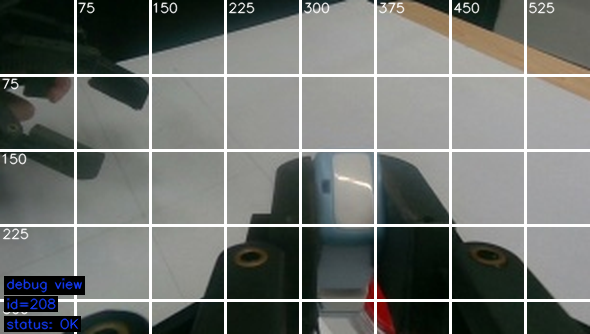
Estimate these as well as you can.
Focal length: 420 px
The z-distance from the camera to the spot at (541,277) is 239 mm.
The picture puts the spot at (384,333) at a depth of 208 mm.
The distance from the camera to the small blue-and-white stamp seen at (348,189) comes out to 91 mm.
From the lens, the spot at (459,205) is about 285 mm away.
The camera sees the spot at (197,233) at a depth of 279 mm.
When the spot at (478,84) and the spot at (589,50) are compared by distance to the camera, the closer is the spot at (478,84).
